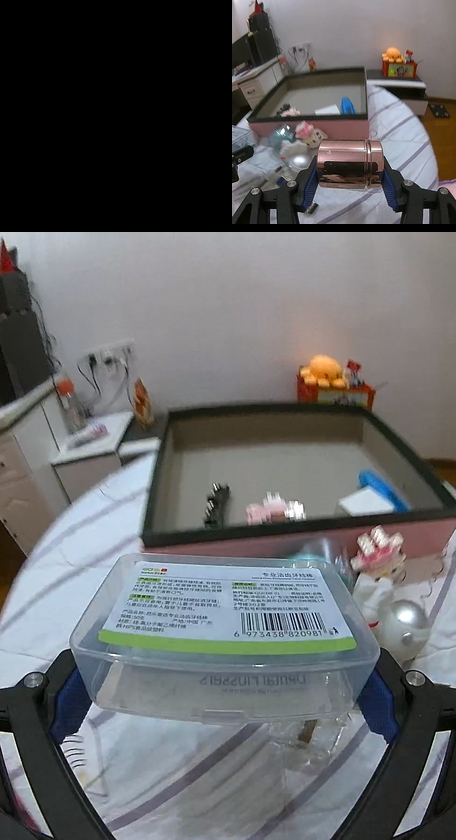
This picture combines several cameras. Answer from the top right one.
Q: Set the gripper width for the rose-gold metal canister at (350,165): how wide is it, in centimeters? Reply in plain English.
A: I'd say 5.1 centimetres.
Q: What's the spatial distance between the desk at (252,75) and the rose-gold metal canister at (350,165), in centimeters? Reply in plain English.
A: I'd say 120.3 centimetres.
